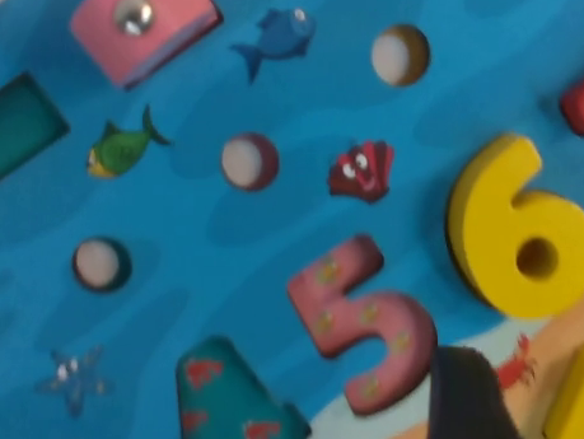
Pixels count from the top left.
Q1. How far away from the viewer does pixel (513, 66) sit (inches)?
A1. 6.4 inches.

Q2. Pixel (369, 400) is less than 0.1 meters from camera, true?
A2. No.

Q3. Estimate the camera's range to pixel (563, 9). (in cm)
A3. 16.0 centimeters.

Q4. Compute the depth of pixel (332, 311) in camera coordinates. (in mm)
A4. 172 millimeters.

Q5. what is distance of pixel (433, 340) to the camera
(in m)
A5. 0.175 meters.

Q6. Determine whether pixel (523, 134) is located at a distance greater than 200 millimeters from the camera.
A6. No.

